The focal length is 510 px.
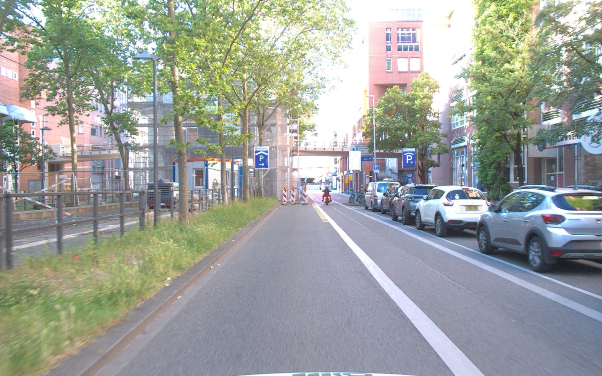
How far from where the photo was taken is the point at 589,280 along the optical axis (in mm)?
8603

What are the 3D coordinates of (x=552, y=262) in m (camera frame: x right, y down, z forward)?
(4.47, 1.33, 9.15)

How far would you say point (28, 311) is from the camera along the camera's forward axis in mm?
5232

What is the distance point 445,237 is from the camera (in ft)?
52.2

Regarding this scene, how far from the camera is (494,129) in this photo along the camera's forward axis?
29367 millimetres

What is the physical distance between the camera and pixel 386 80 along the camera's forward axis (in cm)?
6697

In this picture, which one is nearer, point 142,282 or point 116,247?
point 142,282

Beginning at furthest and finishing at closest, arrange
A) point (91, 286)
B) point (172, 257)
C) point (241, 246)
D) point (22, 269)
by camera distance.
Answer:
point (241, 246), point (172, 257), point (22, 269), point (91, 286)

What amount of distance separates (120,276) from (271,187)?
170 ft

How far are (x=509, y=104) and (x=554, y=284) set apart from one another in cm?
1689

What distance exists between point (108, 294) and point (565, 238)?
763cm

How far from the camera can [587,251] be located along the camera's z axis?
29.2 ft

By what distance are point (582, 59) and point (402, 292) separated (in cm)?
1370

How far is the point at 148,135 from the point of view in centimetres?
5477

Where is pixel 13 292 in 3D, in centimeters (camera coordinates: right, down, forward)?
(-339, 119, 586)

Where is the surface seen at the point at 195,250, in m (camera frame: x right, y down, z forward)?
(-2.27, 1.27, 10.36)

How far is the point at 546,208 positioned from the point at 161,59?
32.2ft

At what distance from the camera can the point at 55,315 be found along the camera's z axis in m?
5.13

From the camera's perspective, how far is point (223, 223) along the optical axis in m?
15.1

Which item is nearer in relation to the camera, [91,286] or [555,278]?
[91,286]

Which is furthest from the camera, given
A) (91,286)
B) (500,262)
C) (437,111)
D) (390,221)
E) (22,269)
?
(437,111)

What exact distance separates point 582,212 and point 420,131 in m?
32.5

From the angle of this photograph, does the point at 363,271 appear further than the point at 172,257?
Yes
